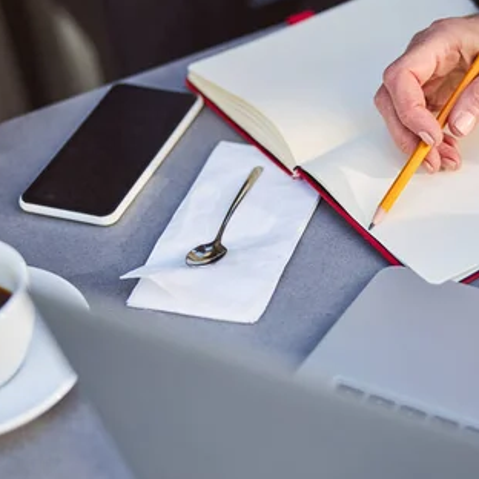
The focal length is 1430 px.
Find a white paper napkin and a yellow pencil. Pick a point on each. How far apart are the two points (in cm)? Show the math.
White paper napkin: at (241, 238), depth ≈ 73.0 cm
Yellow pencil: at (444, 115), depth ≈ 75.4 cm
Gap in the image plane ≈ 12.4 cm
Depth gap = 75.4 - 73.0 = 2.4 cm
Total distance = √(gap in the image plane² + depth gap²) = √(12.4² + 2.4²) = 12.6 cm
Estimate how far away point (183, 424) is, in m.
0.55
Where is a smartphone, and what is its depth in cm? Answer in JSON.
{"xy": [111, 155], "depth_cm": 77.4}
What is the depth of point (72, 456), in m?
0.65
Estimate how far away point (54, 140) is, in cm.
79.6
